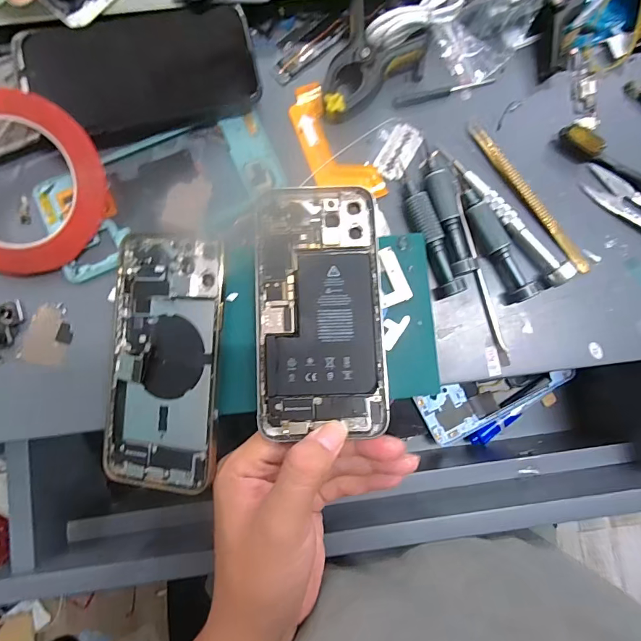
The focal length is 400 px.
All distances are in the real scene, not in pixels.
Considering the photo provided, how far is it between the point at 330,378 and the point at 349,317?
0.039 metres

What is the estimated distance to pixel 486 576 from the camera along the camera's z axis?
0.268m

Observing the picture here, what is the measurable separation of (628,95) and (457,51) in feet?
0.433

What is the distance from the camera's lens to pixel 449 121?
29.5cm

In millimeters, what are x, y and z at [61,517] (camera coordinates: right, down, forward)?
(-221, 168, 344)

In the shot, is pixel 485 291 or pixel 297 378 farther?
pixel 485 291

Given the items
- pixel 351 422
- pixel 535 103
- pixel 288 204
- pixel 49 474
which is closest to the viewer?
pixel 351 422

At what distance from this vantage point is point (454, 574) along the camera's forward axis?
0.277 metres

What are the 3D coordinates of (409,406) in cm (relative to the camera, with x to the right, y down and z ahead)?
(9.2, 9.0, 42.0)

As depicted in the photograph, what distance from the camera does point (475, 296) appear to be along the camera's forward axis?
0.929ft

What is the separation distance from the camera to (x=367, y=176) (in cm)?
28.9

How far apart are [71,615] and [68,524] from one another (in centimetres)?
81.7

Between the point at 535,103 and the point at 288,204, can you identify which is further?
the point at 535,103

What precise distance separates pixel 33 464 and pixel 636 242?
1.576 feet

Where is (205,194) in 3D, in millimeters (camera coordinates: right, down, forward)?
(-80, -88, 281)

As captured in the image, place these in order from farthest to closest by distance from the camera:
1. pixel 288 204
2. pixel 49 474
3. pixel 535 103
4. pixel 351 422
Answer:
pixel 49 474, pixel 535 103, pixel 288 204, pixel 351 422

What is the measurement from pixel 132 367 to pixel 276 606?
163mm

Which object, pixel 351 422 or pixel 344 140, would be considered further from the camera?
pixel 344 140

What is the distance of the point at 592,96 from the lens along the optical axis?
0.973 feet

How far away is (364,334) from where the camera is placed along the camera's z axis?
249 mm

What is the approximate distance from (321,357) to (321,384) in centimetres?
1.7

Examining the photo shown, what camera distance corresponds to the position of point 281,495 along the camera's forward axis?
0.209 m

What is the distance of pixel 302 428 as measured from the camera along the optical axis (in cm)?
24.2
